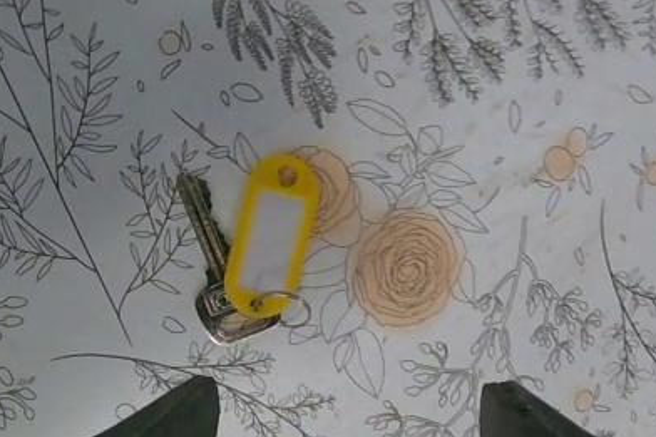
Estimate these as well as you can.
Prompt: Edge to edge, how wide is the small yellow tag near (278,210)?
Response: 21 millimetres

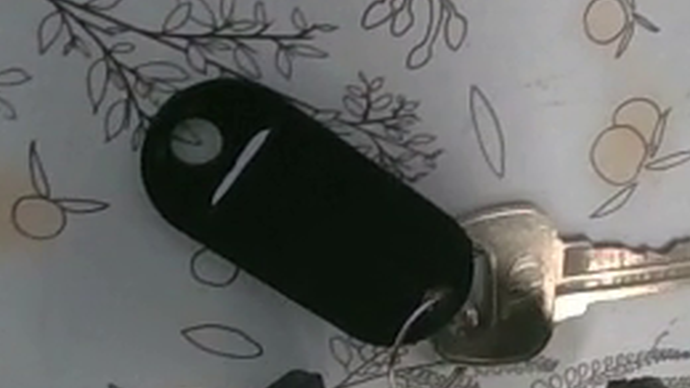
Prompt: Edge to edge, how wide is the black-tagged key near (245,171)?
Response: 21 millimetres

